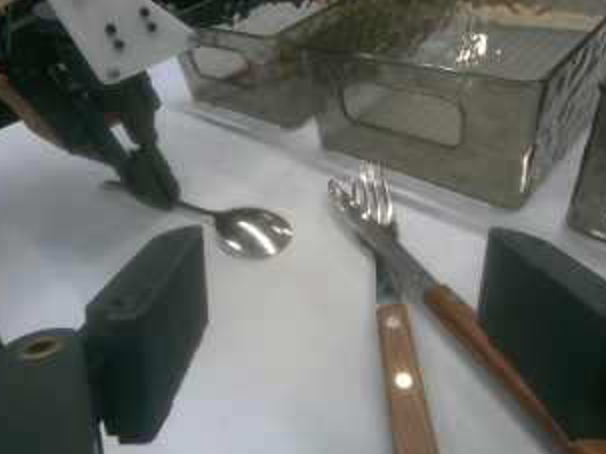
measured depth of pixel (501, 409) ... 6.6 in
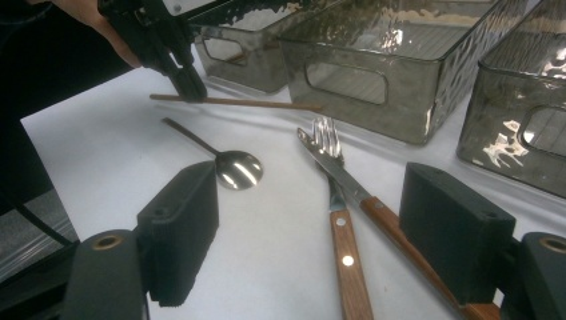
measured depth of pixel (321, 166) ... 9.4 in
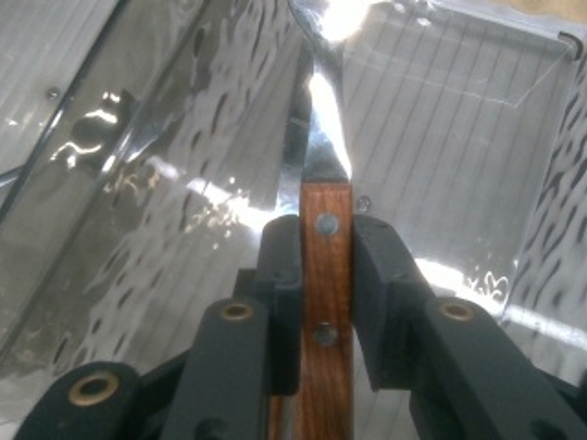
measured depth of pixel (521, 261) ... 7.1 in
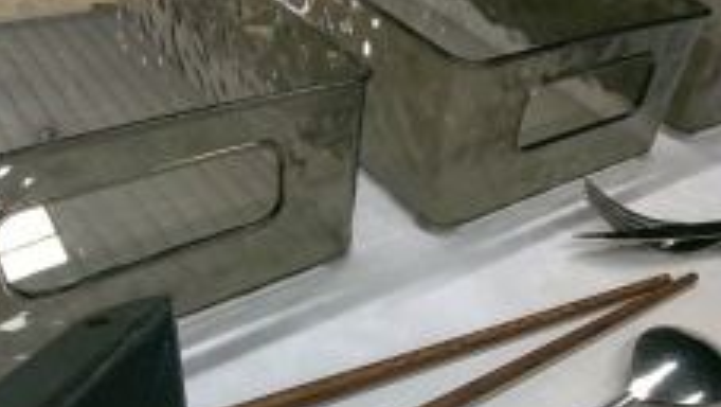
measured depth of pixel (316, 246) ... 10.0 in
